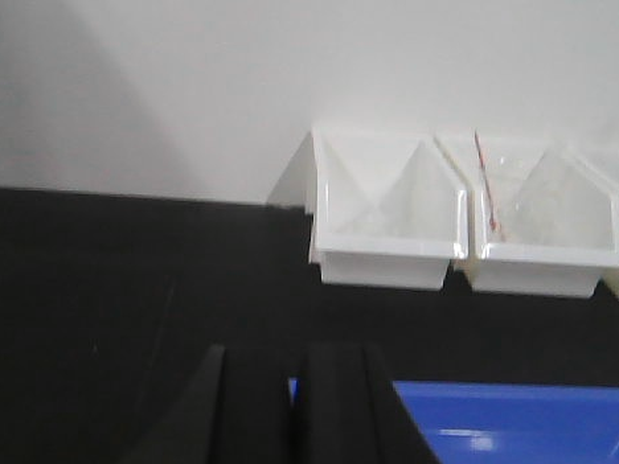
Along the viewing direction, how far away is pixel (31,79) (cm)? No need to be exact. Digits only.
77
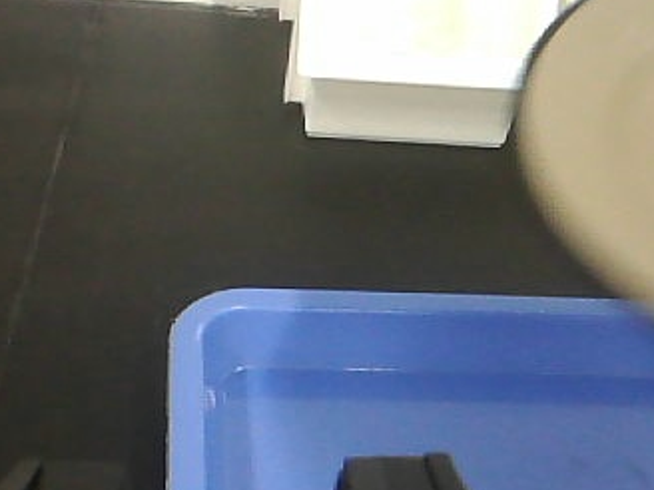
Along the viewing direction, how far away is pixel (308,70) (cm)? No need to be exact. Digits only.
59
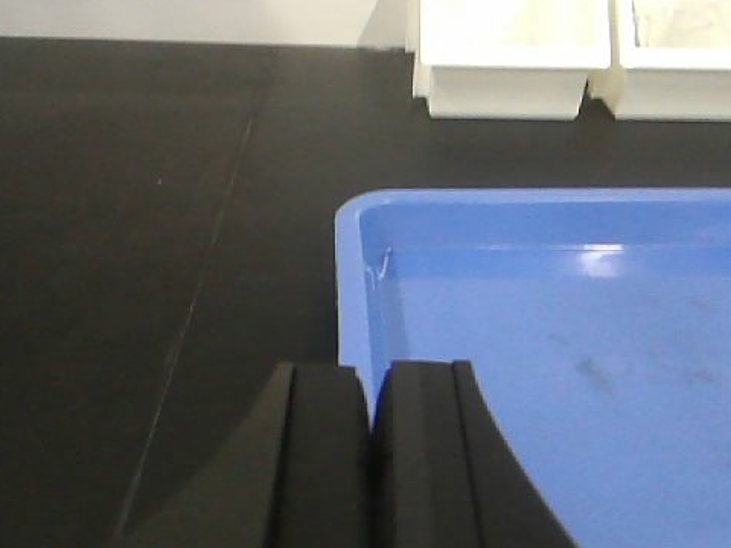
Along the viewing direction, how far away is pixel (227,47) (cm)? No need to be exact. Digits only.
80
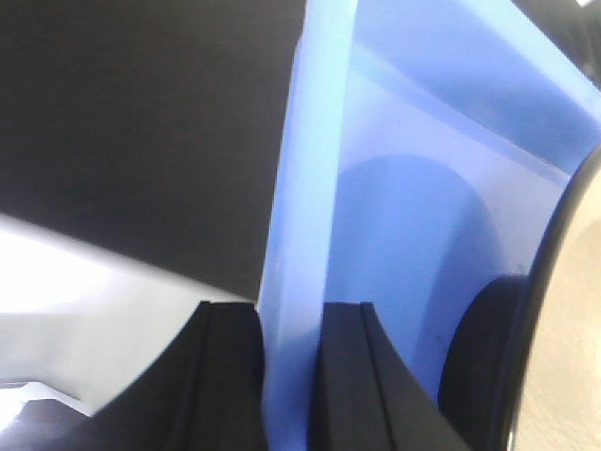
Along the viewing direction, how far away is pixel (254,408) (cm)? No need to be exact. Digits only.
8
